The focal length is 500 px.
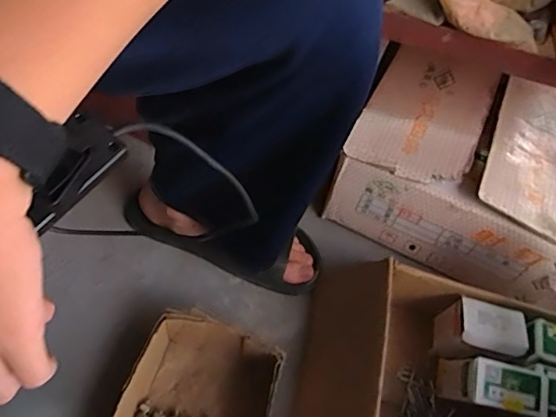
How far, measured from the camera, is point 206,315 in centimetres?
57.4

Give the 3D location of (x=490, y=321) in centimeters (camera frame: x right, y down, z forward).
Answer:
(23.4, 12.5, 58.5)

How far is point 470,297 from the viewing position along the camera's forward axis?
605mm

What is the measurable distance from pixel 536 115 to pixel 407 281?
339 mm

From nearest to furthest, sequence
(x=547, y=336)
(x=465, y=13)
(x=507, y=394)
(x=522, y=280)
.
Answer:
(x=465, y=13) → (x=507, y=394) → (x=547, y=336) → (x=522, y=280)

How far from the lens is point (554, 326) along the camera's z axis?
603 millimetres

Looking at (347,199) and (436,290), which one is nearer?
(436,290)

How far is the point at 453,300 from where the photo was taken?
0.62 meters

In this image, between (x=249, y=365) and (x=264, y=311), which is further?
(x=264, y=311)

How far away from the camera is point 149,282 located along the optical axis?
0.67m

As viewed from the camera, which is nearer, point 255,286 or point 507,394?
point 507,394

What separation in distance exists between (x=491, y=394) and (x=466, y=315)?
0.277ft

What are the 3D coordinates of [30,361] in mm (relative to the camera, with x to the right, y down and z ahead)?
(-113, 69, 218)

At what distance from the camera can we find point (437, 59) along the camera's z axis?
76.1cm

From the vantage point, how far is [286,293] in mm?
671

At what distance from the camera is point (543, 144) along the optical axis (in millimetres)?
723

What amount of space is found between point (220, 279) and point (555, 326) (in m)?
0.40

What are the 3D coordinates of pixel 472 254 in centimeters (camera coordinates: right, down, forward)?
(25.3, 6.0, 68.6)

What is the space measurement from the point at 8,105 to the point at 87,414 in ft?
1.64

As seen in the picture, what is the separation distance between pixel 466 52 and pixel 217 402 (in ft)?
1.51

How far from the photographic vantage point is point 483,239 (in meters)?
0.66

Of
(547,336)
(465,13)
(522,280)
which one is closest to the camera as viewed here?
(465,13)

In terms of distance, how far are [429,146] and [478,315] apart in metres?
0.21
